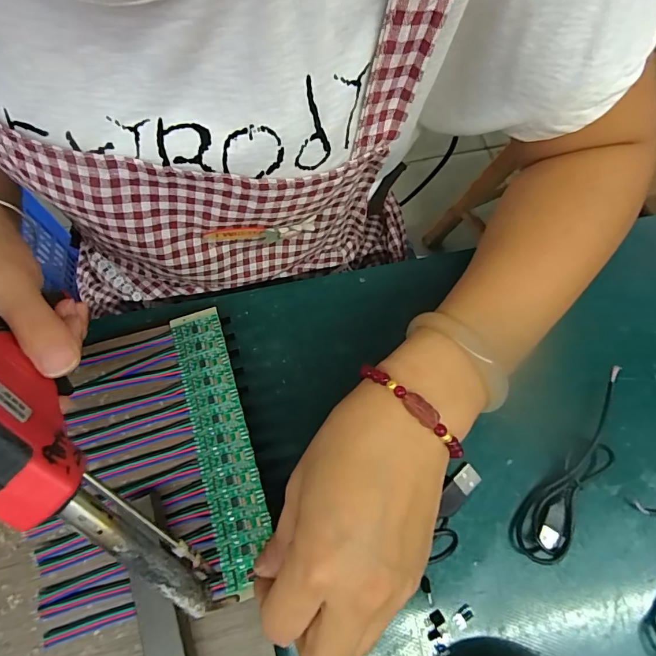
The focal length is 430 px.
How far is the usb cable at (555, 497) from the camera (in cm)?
27.1
